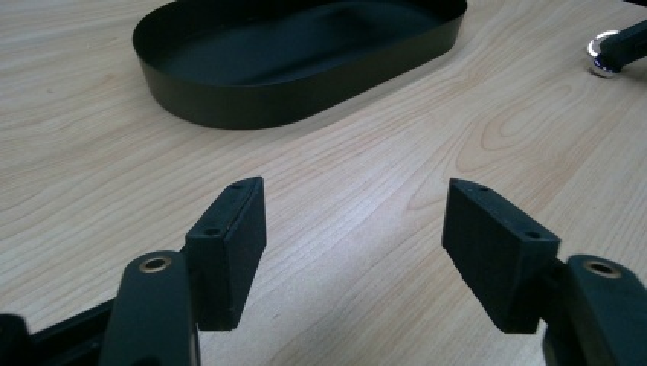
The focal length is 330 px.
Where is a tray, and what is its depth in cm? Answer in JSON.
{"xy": [252, 63], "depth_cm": 25.9}
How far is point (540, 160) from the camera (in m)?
0.202
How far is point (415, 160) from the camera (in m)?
0.197
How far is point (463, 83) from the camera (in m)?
0.258
